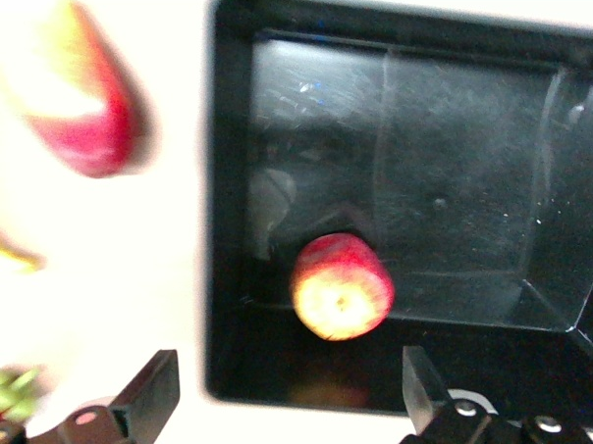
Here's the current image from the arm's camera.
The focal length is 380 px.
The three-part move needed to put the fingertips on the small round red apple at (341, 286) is 2.6cm right, 0.7cm up and 8.6cm forward.
